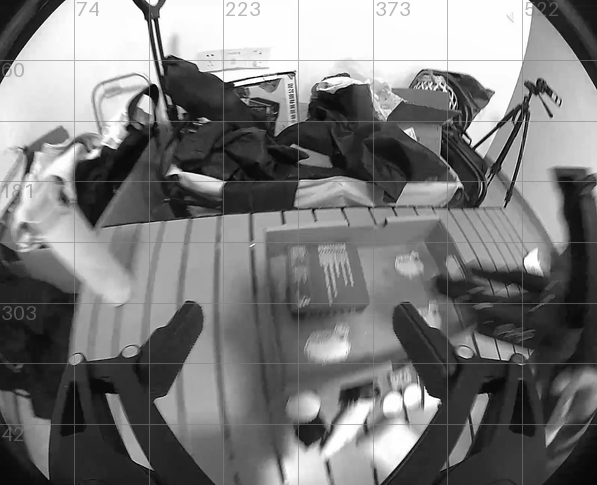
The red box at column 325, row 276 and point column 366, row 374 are fourteen centimetres apart.
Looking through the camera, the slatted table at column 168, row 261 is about thirty-four centimetres away.
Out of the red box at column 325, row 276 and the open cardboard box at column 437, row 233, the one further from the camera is the open cardboard box.
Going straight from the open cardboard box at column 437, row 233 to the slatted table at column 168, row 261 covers forty-eight centimetres.
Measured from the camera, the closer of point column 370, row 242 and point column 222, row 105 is point column 370, row 242.
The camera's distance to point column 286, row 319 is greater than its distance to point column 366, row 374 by ten centimetres.
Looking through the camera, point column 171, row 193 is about forty-eight centimetres away.
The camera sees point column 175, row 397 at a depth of twenty-two centimetres.
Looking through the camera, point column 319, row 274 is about thirty-one centimetres away.
